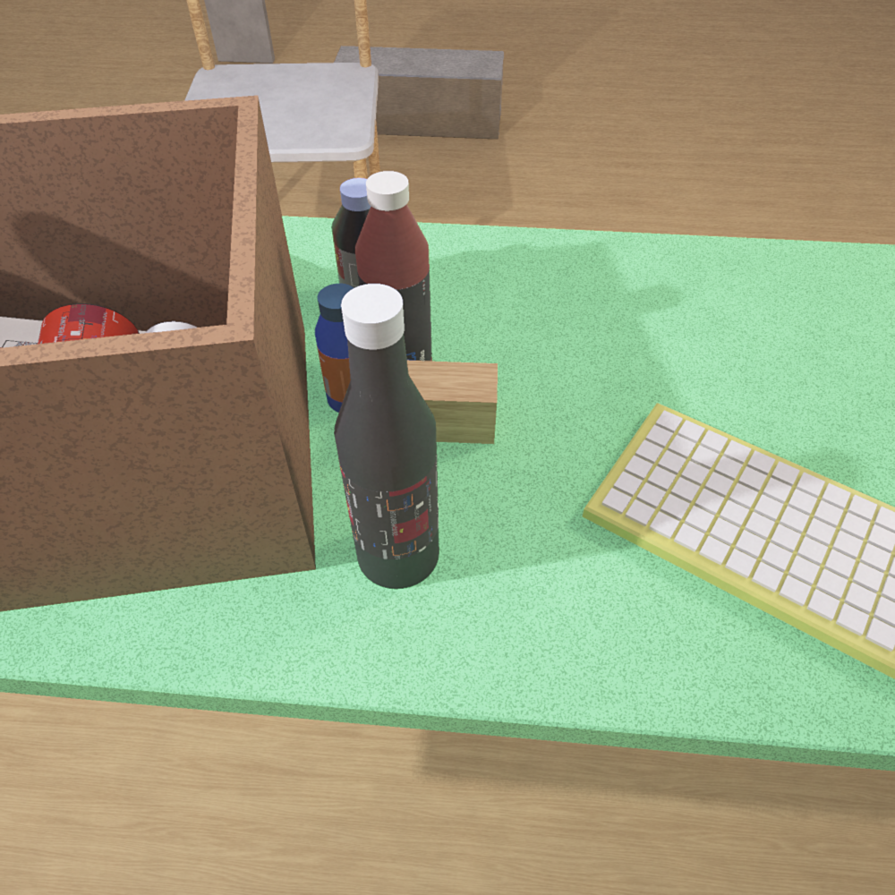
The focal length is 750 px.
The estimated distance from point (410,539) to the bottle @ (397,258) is 211 millimeters.
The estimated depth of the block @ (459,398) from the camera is 579 millimeters.
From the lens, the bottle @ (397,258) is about 554 millimeters away.
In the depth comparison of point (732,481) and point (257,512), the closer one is point (257,512).
